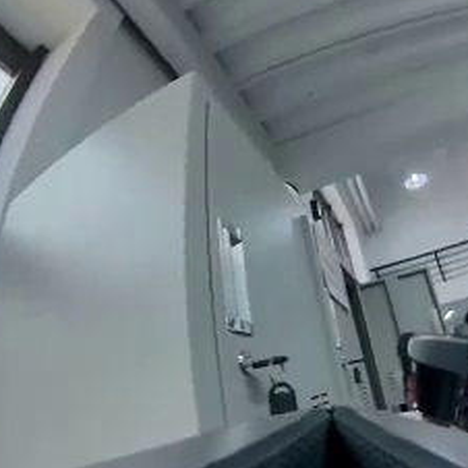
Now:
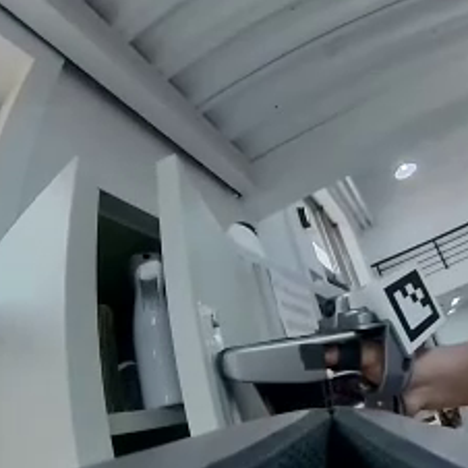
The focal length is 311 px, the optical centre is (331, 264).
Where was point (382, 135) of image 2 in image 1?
[406, 137]
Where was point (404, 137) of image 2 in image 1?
[424, 143]
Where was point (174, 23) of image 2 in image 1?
[230, 1]
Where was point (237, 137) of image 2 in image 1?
[267, 119]
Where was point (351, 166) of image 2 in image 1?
[368, 165]
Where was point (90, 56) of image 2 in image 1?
[148, 17]
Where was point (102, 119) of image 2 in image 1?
[150, 78]
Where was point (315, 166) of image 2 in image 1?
[336, 159]
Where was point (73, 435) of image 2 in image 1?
[187, 280]
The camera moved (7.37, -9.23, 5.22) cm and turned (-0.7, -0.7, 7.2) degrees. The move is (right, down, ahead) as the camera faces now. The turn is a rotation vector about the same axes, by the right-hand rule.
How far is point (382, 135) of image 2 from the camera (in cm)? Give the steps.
Match in image 1: (406, 137)
Lens distortion: too large to triangulate
Estimated depth ≈ 157.0 cm
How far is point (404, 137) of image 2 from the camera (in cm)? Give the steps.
Match in image 1: (424, 143)
Lens distortion: too large to triangulate
Estimated depth ≈ 162.7 cm
